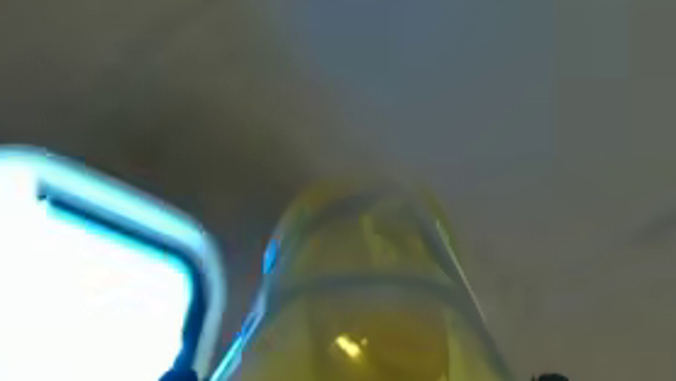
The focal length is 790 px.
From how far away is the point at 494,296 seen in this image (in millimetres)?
285

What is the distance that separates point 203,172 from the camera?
0.963 feet

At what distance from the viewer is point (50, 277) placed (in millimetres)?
195

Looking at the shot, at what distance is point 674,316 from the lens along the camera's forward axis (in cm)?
26.4

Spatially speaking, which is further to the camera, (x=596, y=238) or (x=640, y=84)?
(x=596, y=238)

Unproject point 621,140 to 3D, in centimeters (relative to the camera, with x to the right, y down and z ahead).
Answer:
(8.5, -1.5, 23.2)

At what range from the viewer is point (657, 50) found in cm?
21.2

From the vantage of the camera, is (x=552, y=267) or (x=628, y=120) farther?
(x=552, y=267)

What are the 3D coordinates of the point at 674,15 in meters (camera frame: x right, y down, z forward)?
(0.091, -0.047, 0.205)

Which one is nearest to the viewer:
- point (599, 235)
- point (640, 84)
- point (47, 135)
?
point (640, 84)

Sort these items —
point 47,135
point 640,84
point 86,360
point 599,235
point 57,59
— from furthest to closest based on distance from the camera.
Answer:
1. point 47,135
2. point 57,59
3. point 599,235
4. point 640,84
5. point 86,360

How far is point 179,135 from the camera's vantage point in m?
0.287

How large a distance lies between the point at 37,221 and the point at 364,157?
0.360ft

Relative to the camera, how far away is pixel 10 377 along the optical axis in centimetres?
18.7

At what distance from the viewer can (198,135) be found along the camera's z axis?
0.932ft

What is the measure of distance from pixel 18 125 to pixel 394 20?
0.159 metres

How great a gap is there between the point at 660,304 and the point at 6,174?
0.203 metres

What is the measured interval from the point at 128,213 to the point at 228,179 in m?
0.085

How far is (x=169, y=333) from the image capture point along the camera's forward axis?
21.1cm

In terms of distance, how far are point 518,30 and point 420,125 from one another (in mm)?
46

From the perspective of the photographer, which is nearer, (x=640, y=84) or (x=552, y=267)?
(x=640, y=84)

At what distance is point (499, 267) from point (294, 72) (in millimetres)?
98

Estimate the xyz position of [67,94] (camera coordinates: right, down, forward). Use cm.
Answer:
(-9.8, -3.6, 29.3)
